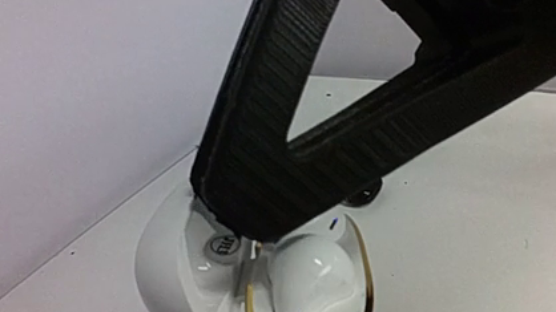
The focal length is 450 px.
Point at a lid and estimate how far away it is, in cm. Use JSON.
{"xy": [189, 259], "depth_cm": 6.9}
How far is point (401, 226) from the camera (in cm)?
50.0
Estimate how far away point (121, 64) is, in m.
0.652
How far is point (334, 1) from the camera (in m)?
0.066
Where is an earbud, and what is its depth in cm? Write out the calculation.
Pixel: (310, 268)
Opposite edges: (271, 284), (354, 272)
Apparent size = sqrt((354 - 271)**2 + (284 - 272)**2) = 84 px
Physical size ~ 1.4 cm
Distance from the camera = focal length * physical size / apparent size = 450 * 1.4 / 84 = 7.5 cm
